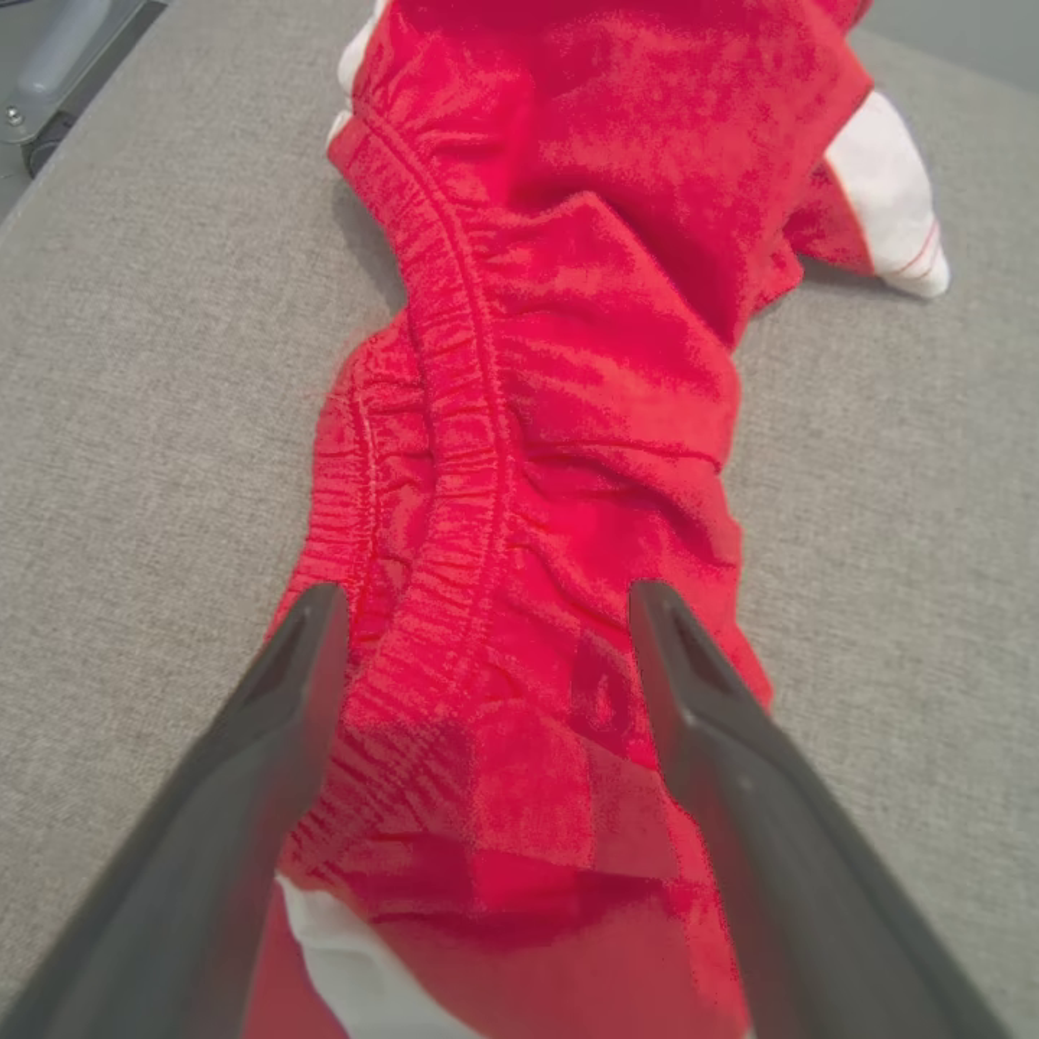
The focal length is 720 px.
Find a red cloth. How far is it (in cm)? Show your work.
Pixel: (579, 146)
Edge pixels: (314, 474), (738, 529)
Apparent span = √((738 - 314)² + (529 - 474)²) = 428 px
Physical span ≈ 9.1 cm
Distance from the camera = focal length · physical span / apparent span = 720 · 9.1 / 428 = 15.3 cm
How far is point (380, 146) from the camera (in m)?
0.170
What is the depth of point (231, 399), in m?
0.180
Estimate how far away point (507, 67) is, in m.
0.165
